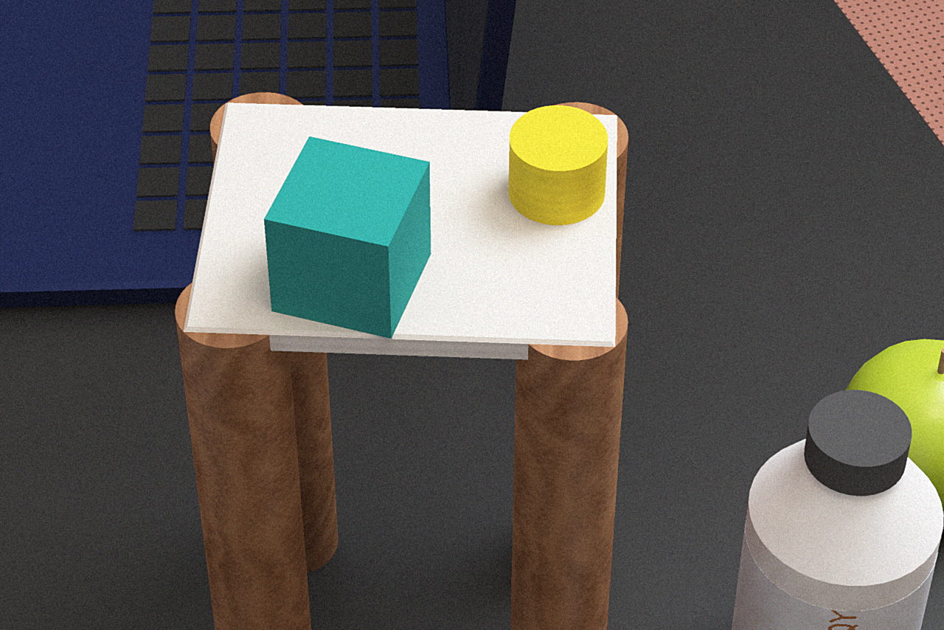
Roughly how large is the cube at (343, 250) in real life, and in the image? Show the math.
Actual size ≈ 4.7 cm
Edges: (327, 324), (367, 148)
Apparent size = √((367 - 327)² + (324 - 148)²) = 180 px
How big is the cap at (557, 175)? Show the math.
Actual size ≈ 3.3 cm
Edges: (557, 224), (559, 105)
Apparent size = √((559 - 557)² + (224 - 105)²) = 119 px
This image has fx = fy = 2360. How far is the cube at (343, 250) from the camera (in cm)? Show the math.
Distance from the camera = focal length · actual size / apparent size = 2360 · 4.7 / 180 = 61.6 cm
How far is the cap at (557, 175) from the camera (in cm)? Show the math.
Distance from the camera = focal length · actual size / apparent size = 2360 · 3.3 / 119 = 65.4 cm
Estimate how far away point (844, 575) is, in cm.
69.4
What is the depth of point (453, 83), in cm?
93.4
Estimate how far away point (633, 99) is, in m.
0.98
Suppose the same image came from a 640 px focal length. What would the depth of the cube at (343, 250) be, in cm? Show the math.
Distance from the camera = focal length · actual size / apparent size = 640 · 4.7 / 180 = 16.7 cm
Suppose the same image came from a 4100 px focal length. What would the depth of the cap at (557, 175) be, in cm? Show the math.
Distance from the camera = focal length · actual size / apparent size = 4100 · 3.3 / 119 = 113.7 cm
